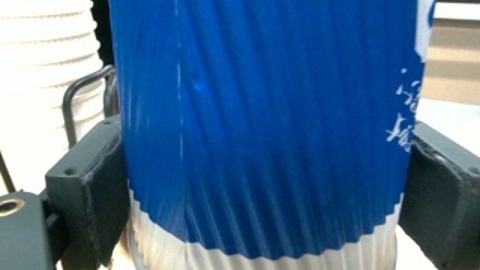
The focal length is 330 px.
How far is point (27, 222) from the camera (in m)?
0.06
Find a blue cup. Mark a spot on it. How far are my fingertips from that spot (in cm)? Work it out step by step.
Where the fingertips would meet: at (255, 132), depth ~ 11.2 cm
Blue cup: at (266, 101), depth ~ 5.1 cm
Forward = object depth - fingertip depth = 5.1 - 11.2 = -6.1 cm
Right of the fingertips ~ -0.3 cm
Down from the fingertips ~ -0.8 cm
Total distance = sqrt(forward**2 + right**2 + down**2) = sqrt((-6.1)**2 + (-0.3)**2 + (-0.8)**2) = 6.2 cm
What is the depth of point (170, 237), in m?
0.06
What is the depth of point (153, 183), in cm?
6.3
